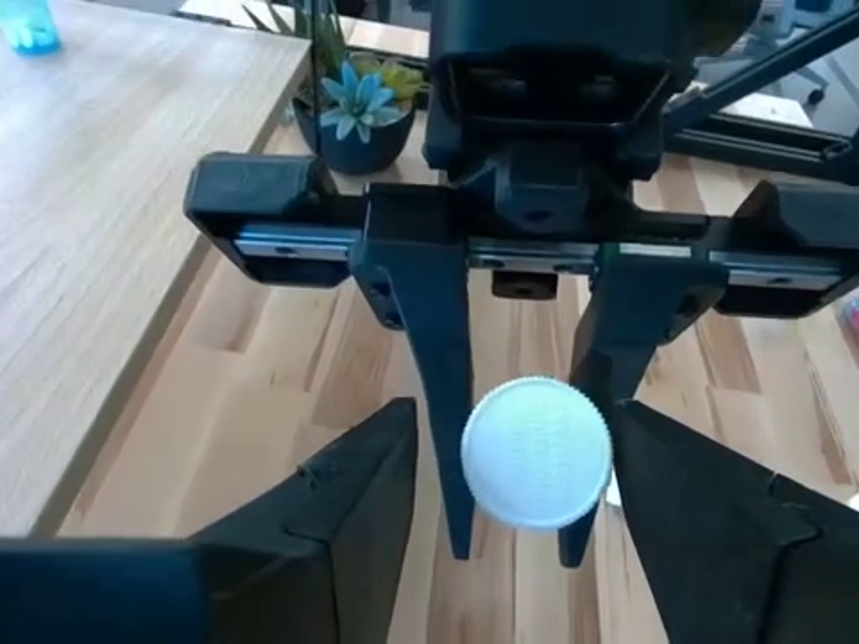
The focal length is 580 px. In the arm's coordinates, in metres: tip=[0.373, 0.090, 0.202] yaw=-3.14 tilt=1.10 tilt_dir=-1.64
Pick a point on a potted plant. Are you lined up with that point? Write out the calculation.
Potted plant: at (358, 118)
Spot straight below the gripper: (526, 428)
Offset right in the image ≈ -0.080 m
Offset up in the image ≈ 0.350 m
Image right, in the arm's axes = (cos(yaw), sin(yaw)) = (cos(-3.14), sin(-3.14)) = (-1.000, -0.002)
Image up, in the arm's axes = (-sin(yaw), cos(yaw)) = (0.002, -1.000)
Move = offset right · image right + offset up · image up = -0.080 · (-1.000, -0.002) + 0.350 · (0.002, -1.000) = (0.081, -0.350) m
Goal = tip + move = (0.373, 0.090) + (0.081, -0.350) = (0.454, -0.260) m
Length of the move = √(0.081² + (-0.350)²) = 0.359 m
Lined up (within 0.02 m)? 0.359 ≥ 0.02, so no
